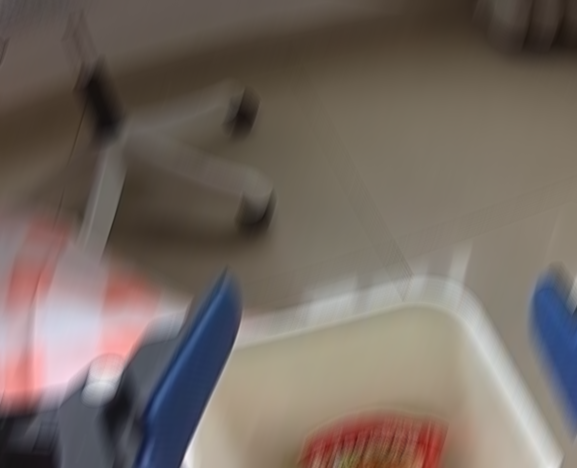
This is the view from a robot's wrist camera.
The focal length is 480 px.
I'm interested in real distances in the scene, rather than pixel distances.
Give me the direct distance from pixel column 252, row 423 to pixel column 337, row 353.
11.9 cm
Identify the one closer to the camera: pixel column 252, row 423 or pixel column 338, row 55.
pixel column 252, row 423
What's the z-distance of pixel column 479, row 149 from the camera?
86.6 cm
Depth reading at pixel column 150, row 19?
113.9 cm
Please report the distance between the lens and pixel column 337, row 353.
38.0 cm
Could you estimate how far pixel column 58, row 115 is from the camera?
124.4 cm
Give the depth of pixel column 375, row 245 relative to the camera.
75.2 cm
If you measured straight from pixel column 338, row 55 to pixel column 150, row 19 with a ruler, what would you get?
51.5 cm
